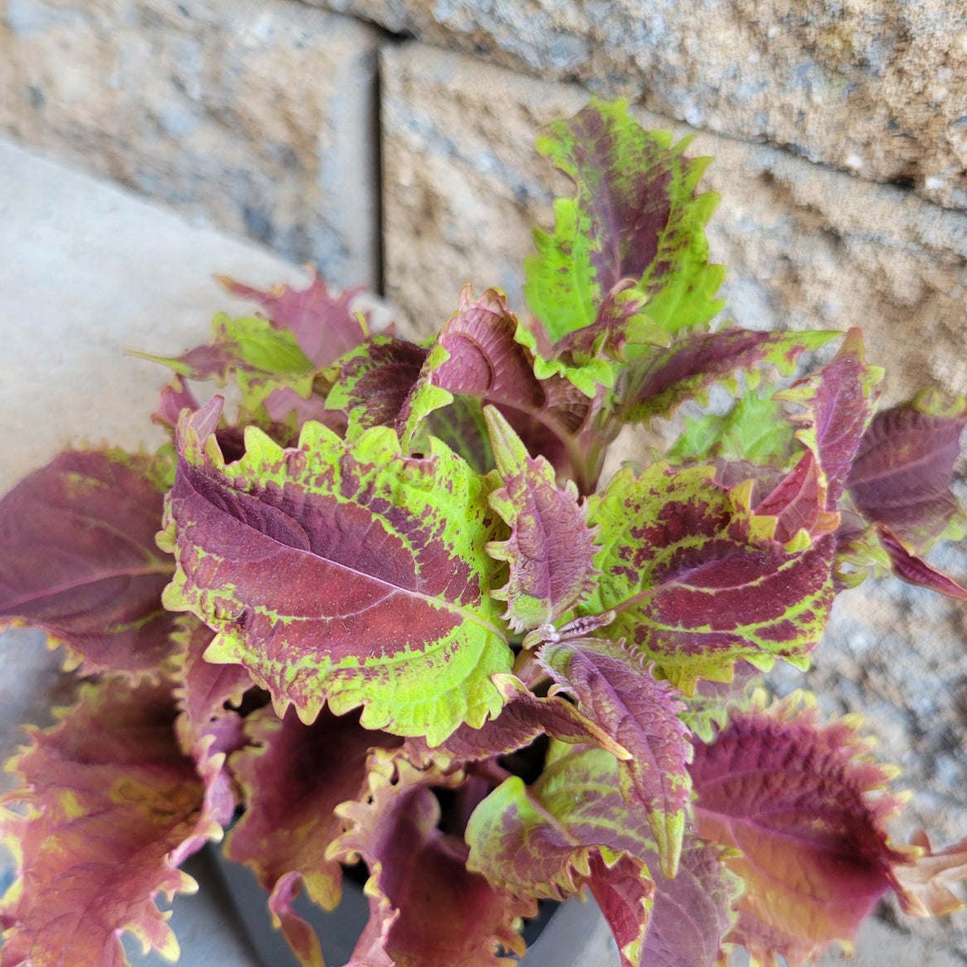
Taking depth into account, what's the distance between point x=534, y=391 and the plant leaf @ x=94, y=848 in inches? Tell me briefly.

Approximately 6.8 inches.

What distance is there between the green leaf @ x=344, y=575 and the purple leaf @ x=44, y=579 in inches? Tell me briefly.

Roughly 4.2 inches.

I'm trying to figure out how much farther back point x=471, y=156 is than the green leaf @ x=344, y=575. Any idea in inches? Tell me briefly.

7.5 inches.

Which sits closer to the camera, point x=703, y=495 or point x=549, y=287, in this frame? Answer in a sentence.

The closer one is point x=703, y=495.

